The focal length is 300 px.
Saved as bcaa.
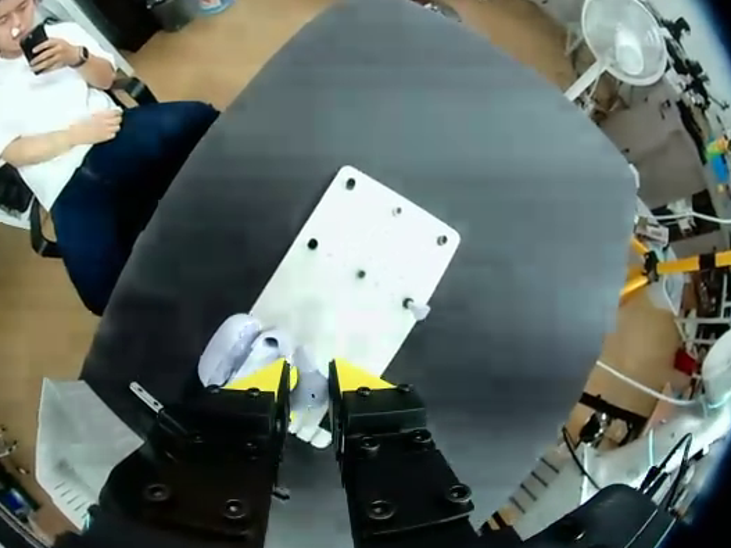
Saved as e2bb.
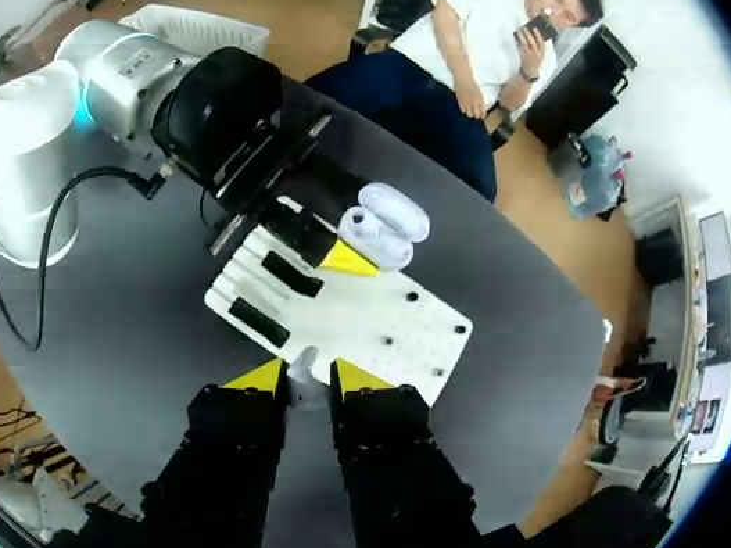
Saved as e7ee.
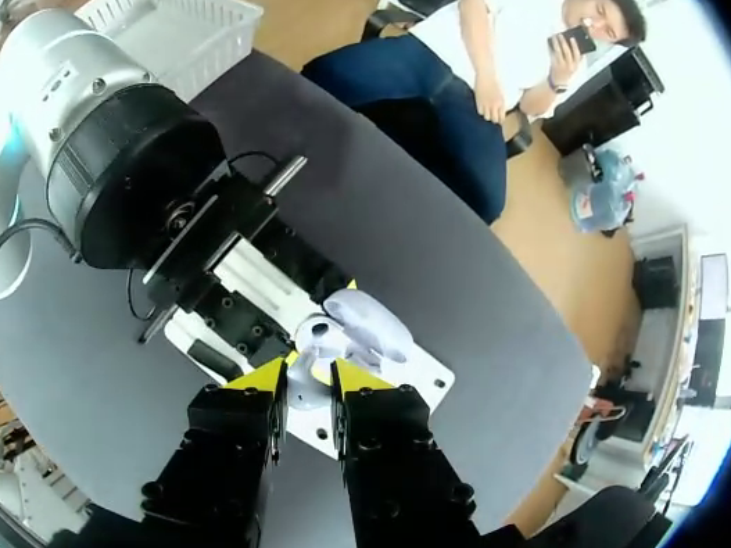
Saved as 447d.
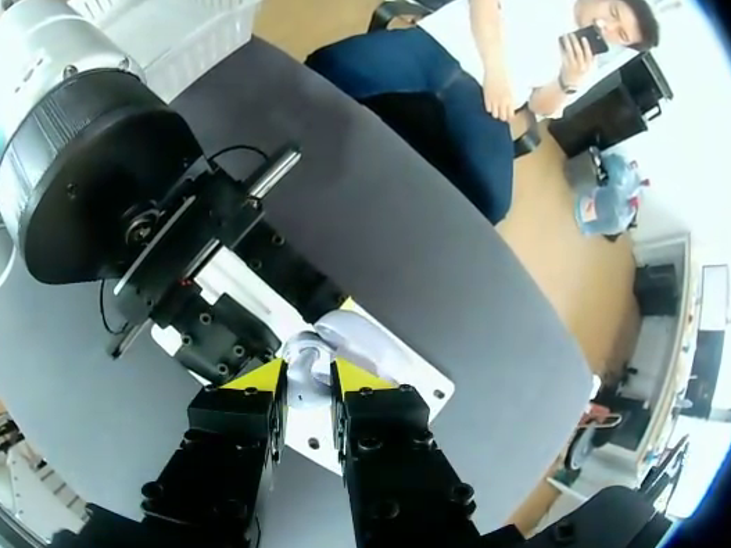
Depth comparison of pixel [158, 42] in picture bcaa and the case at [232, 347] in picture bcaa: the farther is pixel [158, 42] in picture bcaa.
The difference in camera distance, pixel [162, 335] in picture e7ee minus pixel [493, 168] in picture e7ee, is -44.1cm.
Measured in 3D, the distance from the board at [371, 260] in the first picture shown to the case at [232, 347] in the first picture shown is 20.4cm.
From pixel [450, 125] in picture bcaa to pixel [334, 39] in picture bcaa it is 21.9cm.
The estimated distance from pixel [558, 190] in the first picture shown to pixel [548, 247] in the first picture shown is 9.2cm.
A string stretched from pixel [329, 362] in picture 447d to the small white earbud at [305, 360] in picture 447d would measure 1.0cm.
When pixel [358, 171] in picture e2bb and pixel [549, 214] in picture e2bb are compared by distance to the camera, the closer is pixel [358, 171] in picture e2bb.
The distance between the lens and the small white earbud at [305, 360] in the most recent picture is 11.7cm.
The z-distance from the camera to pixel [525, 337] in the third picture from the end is 40.1cm.
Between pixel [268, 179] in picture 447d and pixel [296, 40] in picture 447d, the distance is 147.7cm.
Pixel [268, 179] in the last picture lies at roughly 11.8cm from the camera.
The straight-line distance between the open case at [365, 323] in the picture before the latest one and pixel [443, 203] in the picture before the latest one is 27.3cm.
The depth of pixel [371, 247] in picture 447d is 30.2cm.
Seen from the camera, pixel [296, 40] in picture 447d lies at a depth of 107.4cm.
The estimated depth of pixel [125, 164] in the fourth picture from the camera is 5.1cm.
